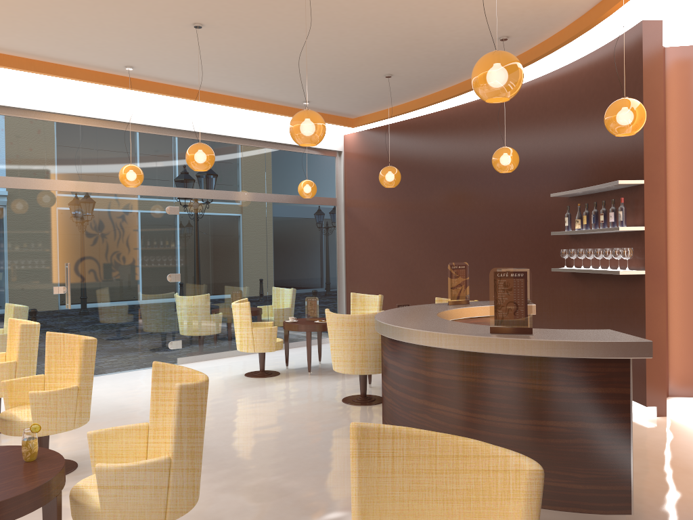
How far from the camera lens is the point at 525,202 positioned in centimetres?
784

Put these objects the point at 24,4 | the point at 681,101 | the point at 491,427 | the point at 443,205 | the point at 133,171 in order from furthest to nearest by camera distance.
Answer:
the point at 443,205 → the point at 133,171 → the point at 681,101 → the point at 24,4 → the point at 491,427

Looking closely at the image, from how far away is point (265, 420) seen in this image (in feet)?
19.3

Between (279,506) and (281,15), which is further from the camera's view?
(281,15)

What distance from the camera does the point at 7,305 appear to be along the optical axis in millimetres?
7461

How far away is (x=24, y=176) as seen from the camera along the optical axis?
7.58 m

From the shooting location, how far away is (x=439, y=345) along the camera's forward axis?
153 inches

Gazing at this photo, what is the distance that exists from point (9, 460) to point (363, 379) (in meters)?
4.17

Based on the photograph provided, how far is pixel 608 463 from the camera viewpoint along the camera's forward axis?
346 centimetres

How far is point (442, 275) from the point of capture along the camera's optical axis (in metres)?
9.28

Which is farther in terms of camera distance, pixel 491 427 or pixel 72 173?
pixel 72 173

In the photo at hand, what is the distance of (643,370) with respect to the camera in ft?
19.0

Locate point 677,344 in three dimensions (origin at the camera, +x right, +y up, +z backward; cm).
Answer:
(360, -92, -652)

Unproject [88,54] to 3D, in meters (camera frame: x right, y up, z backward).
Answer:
(-3.03, 2.41, -7.04)

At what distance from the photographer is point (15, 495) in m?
2.38

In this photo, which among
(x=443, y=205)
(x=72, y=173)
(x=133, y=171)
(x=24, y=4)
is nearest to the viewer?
(x=24, y=4)

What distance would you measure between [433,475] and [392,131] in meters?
8.54

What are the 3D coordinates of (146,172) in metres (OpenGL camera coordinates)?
(-2.88, 1.26, -8.65)

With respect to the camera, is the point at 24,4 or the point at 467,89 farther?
the point at 467,89

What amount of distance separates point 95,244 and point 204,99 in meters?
2.56

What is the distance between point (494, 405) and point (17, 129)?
6.83 metres

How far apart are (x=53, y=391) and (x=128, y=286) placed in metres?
4.31

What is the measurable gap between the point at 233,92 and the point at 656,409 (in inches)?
266
